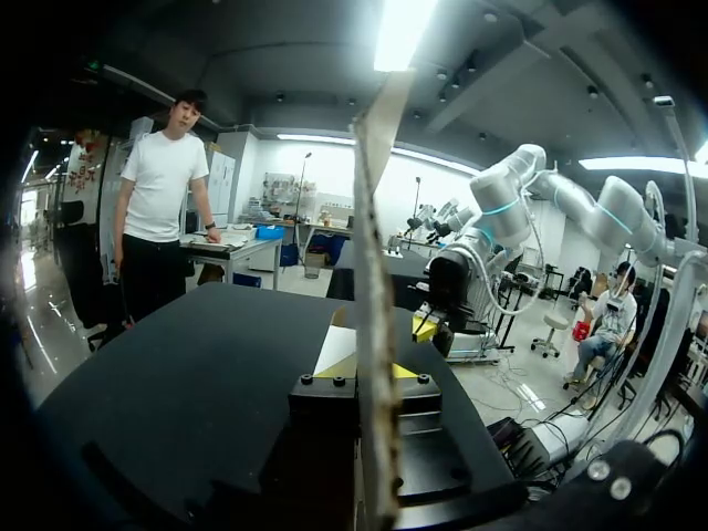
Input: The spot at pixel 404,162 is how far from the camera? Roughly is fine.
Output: Somewhere near 446 centimetres.
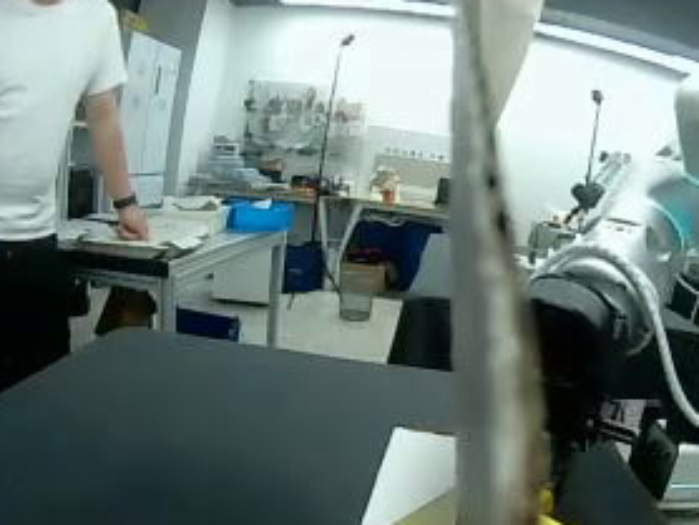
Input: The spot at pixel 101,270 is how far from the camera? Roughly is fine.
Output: Somewhere near 132 centimetres.
